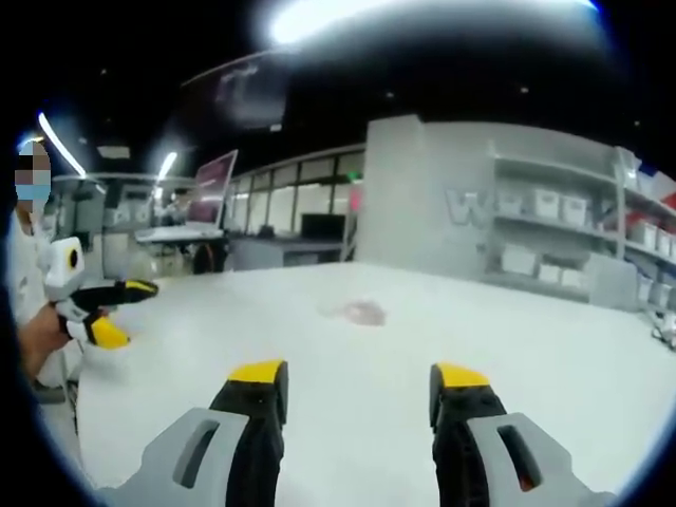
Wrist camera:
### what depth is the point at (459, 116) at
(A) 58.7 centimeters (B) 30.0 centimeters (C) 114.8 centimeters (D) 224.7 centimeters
D

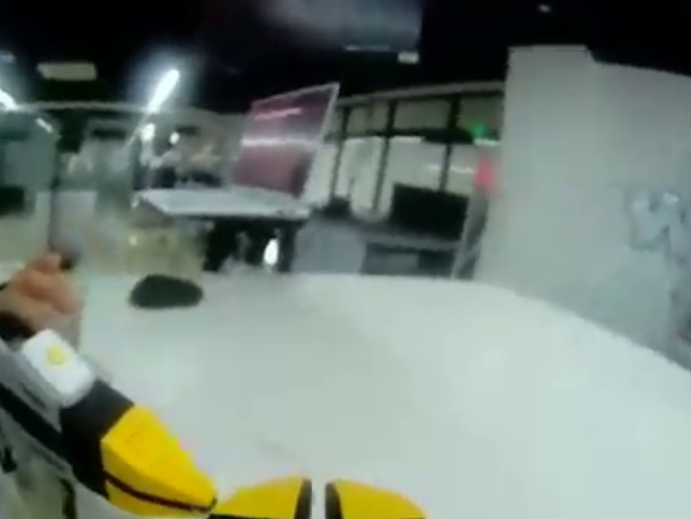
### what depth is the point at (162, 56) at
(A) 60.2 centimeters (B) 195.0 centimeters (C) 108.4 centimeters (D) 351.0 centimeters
D

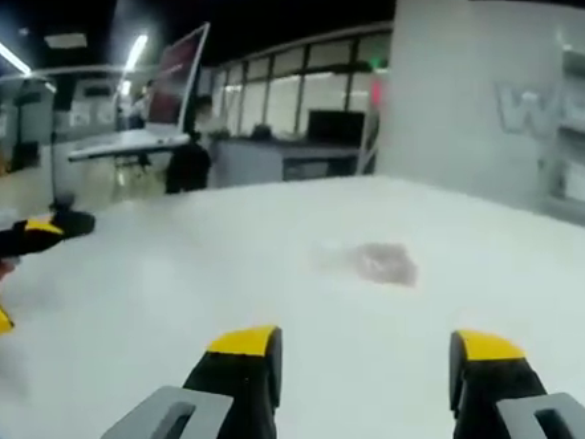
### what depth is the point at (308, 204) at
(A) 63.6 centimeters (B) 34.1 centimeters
A

